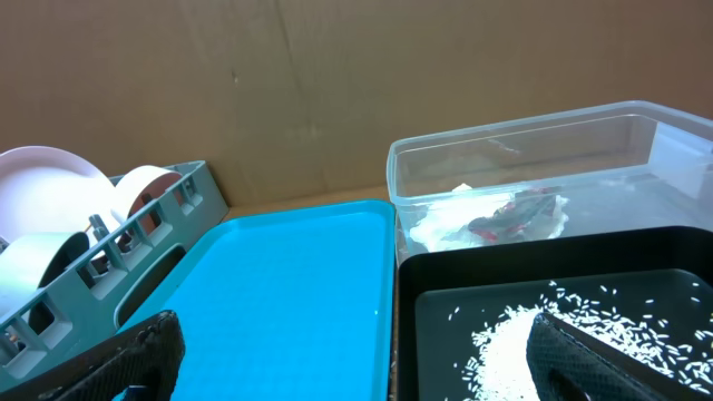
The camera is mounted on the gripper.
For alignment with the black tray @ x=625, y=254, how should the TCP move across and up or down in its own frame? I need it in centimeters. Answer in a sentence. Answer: The sideways and vertical offset from the gripper's axis to the black tray @ x=625, y=254 is 24.7 cm to the right and 11.0 cm down.
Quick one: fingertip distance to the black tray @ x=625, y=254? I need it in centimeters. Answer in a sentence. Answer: Measured at the fingertips, my distance to the black tray is 34.0 cm.
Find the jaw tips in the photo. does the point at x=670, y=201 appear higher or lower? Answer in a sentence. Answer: The point at x=670, y=201 is higher in the photo.
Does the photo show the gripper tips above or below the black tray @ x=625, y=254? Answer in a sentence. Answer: In the photo, the gripper tips are below the black tray @ x=625, y=254.
